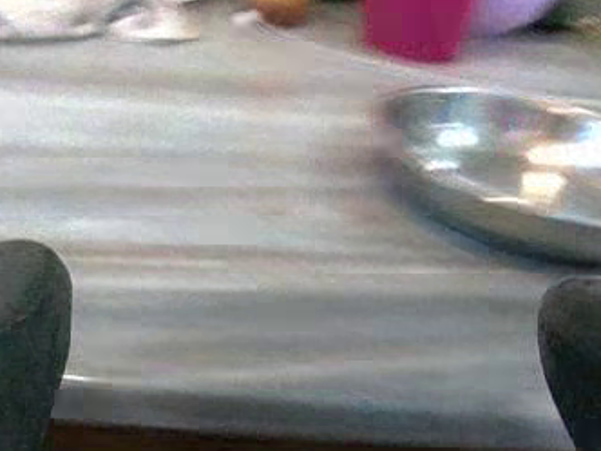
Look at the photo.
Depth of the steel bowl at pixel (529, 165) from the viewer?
Roughly 35.8 centimeters.
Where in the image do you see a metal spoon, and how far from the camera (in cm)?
I don't see the metal spoon anywhere in the frame.
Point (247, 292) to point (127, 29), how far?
Best guess: 31.5 centimeters.
